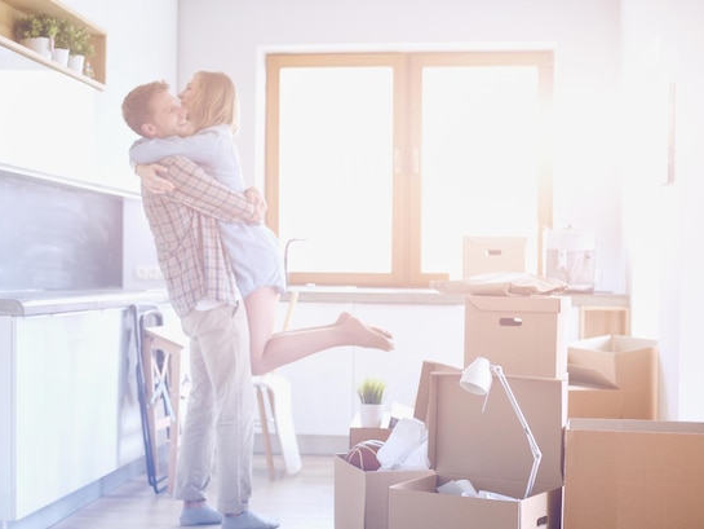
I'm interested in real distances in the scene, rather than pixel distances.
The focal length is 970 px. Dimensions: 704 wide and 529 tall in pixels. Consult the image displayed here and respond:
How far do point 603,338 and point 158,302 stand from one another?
198 cm

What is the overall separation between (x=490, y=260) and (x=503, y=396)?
81.7 inches

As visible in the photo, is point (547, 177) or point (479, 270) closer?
point (479, 270)

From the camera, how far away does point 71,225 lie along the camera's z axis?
15.1 ft

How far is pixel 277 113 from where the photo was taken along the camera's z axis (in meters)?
5.53

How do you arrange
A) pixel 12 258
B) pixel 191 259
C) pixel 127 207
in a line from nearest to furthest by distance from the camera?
pixel 191 259 → pixel 12 258 → pixel 127 207

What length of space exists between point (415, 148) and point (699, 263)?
232 cm

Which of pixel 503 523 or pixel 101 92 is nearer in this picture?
pixel 503 523

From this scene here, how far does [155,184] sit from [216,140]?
0.27 metres

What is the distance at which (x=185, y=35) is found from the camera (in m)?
5.44

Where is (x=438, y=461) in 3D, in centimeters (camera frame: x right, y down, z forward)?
(20, 46, 229)

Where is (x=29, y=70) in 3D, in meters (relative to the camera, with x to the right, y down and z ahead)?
(-1.19, -0.71, 3.56)

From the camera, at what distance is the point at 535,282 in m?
2.77

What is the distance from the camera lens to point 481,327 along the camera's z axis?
108 inches

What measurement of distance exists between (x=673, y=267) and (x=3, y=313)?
2317 millimetres

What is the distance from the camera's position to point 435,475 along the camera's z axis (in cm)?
225

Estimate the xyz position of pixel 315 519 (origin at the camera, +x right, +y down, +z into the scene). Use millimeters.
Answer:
(-135, 951, 3629)

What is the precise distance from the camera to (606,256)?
5123 millimetres

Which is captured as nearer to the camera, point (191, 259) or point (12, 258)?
point (191, 259)

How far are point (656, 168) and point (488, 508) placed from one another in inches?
99.6

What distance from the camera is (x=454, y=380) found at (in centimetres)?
231

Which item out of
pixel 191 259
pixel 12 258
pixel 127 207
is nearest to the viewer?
pixel 191 259

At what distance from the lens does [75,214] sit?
4.65 meters
